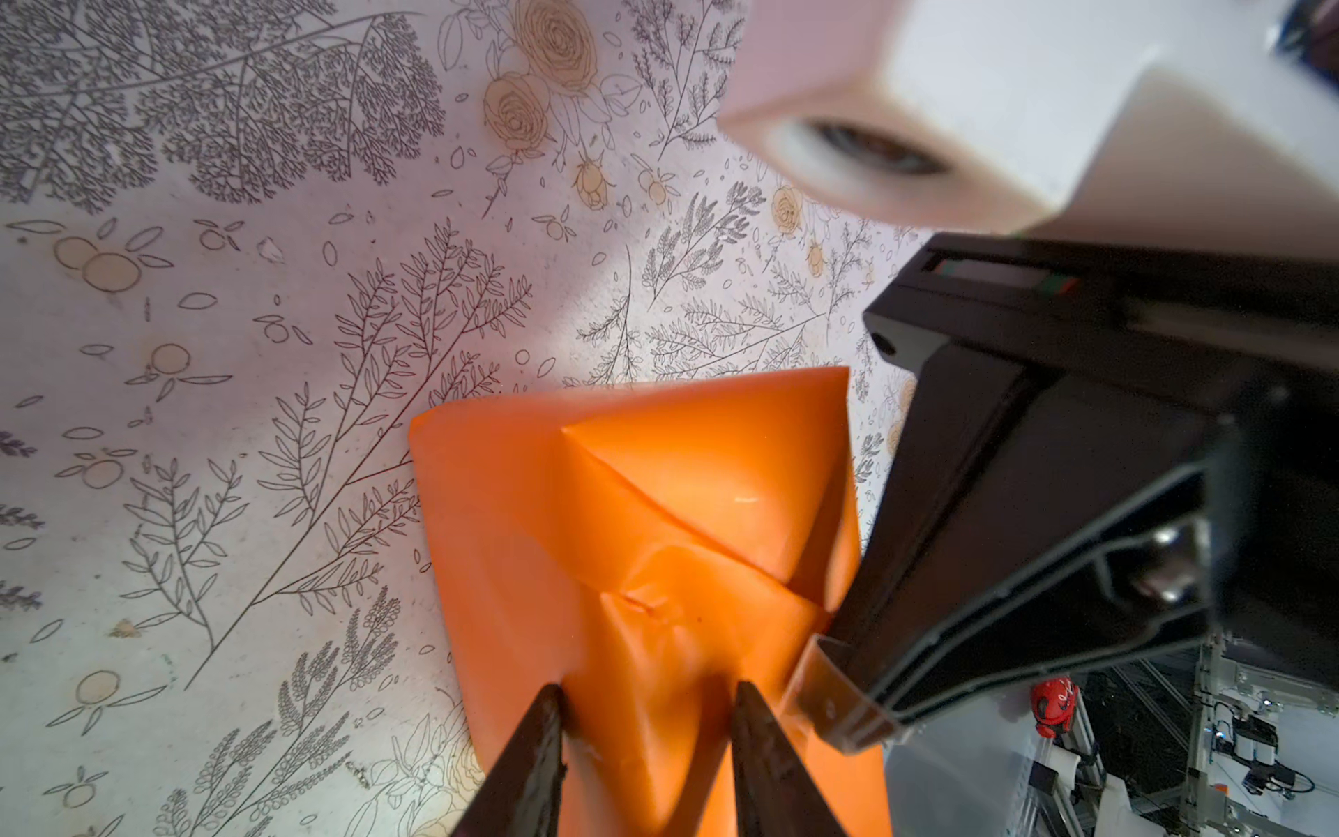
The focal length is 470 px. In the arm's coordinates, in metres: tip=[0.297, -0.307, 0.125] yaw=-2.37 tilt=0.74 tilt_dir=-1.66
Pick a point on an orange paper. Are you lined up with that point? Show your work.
Orange paper: at (644, 538)
Spot straight below the gripper: (645, 710)
Error right in the image: about -0.010 m
Error up in the image: about 0.035 m
Image right, in the arm's axes = (cos(yaw), sin(yaw)) = (cos(-2.37), sin(-2.37)) = (-0.717, -0.697)
Image up, in the arm's axes = (-sin(yaw), cos(yaw)) = (0.697, -0.717)
Move = error right * image right + error up * image up = -0.010 * (-0.717, -0.697) + 0.035 * (0.697, -0.717) = (0.032, -0.018) m
Goal = tip + move = (0.297, -0.307) + (0.032, -0.018) = (0.329, -0.325) m
Length of the move = sqrt(0.032^2 + (-0.018)^2) = 0.037 m
Lined up (within 0.02 m)? 0.037 >= 0.02, so no
